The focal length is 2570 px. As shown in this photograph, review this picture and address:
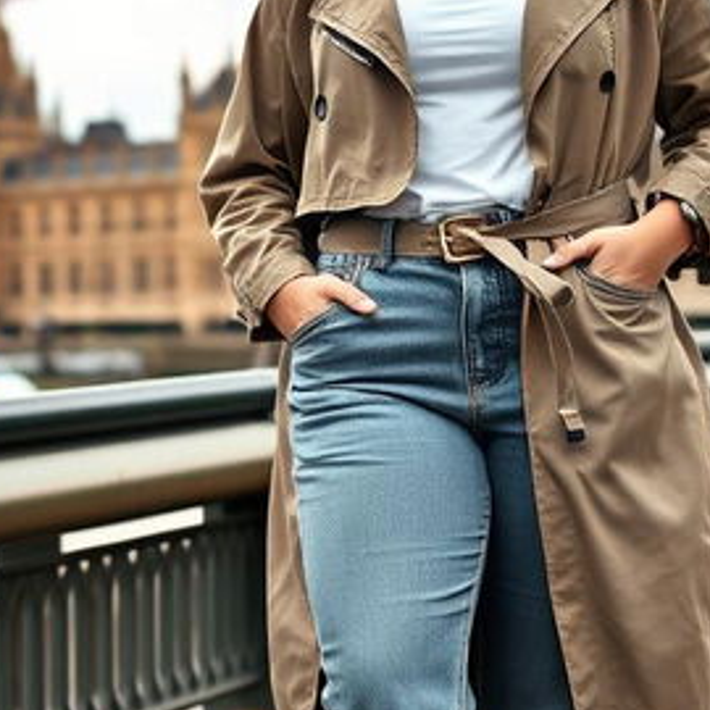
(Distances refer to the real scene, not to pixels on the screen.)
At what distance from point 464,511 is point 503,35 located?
1.51 feet

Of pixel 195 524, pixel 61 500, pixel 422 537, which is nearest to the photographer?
pixel 422 537

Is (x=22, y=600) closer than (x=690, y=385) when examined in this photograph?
No

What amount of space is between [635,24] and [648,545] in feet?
1.70

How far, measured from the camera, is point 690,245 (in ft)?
8.16

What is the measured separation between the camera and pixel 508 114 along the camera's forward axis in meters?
2.43

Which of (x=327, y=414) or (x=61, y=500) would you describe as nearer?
(x=327, y=414)

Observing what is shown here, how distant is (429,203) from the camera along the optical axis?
2401 mm

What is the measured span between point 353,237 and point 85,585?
178cm

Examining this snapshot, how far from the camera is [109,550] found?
163 inches

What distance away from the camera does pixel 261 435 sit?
4.48 metres

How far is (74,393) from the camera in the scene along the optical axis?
4.07 metres

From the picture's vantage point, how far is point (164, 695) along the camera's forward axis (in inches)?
171

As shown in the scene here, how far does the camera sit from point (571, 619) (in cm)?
233

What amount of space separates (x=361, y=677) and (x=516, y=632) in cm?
20

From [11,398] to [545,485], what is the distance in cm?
171

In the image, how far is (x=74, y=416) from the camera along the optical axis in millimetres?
3997

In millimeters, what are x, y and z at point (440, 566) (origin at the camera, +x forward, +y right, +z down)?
(2267, 75, 185)

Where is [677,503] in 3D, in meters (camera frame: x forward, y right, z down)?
(2.36, 0.29, 0.13)

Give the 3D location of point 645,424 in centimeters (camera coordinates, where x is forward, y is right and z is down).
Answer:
(235, 26, 6)

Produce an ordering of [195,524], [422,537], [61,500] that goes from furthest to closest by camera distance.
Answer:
1. [195,524]
2. [61,500]
3. [422,537]

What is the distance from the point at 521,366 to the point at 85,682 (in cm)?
189

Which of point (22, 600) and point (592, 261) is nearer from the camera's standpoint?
point (592, 261)
